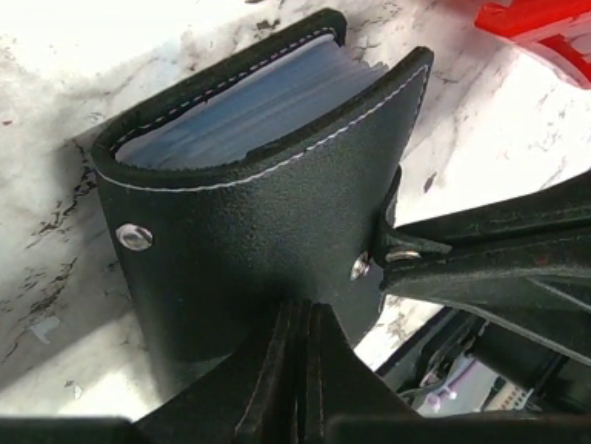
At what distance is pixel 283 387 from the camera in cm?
9.1

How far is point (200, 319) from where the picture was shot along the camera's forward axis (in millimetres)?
130

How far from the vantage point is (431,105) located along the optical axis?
21.4cm

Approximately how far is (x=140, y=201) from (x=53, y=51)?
0.089ft

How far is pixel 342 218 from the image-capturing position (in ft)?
0.44

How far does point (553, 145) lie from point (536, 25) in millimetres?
283

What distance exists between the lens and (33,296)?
0.389 ft

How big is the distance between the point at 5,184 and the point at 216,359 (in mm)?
62

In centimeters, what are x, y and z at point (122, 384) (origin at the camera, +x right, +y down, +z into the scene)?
(-4.5, 4.2, 15.7)

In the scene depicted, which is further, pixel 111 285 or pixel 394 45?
pixel 394 45

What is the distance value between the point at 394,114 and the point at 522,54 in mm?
159

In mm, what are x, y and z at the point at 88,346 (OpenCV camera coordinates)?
(-47, 28, 139)

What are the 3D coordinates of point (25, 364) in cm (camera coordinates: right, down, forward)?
(-5.6, 3.0, 12.7)

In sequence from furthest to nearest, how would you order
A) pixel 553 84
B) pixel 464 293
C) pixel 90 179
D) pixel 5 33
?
1. pixel 553 84
2. pixel 464 293
3. pixel 90 179
4. pixel 5 33

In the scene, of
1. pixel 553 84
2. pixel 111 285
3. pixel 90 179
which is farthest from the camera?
pixel 553 84

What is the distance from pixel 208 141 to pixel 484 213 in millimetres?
75

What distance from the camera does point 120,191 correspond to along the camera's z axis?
104 millimetres

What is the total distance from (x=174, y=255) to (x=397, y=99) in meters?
0.06

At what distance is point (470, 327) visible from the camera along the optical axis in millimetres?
466

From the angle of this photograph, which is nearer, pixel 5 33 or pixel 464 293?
pixel 5 33

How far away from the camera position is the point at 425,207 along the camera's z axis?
0.869 feet

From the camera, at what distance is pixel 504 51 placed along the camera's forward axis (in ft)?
0.79
